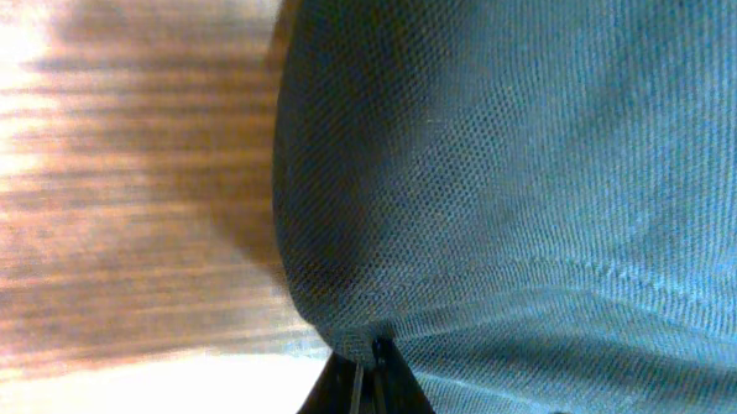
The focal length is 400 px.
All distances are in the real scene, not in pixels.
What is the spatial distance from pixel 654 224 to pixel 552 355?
0.041 m

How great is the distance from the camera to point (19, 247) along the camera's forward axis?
0.241ft

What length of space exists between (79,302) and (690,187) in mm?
129

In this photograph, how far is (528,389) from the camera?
105mm

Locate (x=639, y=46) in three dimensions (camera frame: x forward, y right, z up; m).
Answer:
(0.075, 0.052, 0.031)

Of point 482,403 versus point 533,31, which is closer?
point 533,31

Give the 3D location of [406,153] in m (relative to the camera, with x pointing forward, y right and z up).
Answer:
(0.076, 0.007, 0.010)

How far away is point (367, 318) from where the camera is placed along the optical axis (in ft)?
0.281

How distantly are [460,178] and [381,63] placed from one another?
2.6cm

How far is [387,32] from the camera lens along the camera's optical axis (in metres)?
0.068

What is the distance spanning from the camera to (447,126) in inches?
2.94

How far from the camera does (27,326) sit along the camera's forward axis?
0.079 meters

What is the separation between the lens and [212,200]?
3.02 inches

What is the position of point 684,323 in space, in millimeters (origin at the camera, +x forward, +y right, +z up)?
(101, 81, -30)

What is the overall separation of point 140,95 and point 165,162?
0.012 m

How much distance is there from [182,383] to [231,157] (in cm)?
5.4

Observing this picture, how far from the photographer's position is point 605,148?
0.273ft

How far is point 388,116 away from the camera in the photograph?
0.073 meters

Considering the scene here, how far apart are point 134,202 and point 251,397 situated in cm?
5.3

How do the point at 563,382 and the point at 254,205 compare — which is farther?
the point at 563,382

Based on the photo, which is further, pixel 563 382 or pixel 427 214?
pixel 563 382
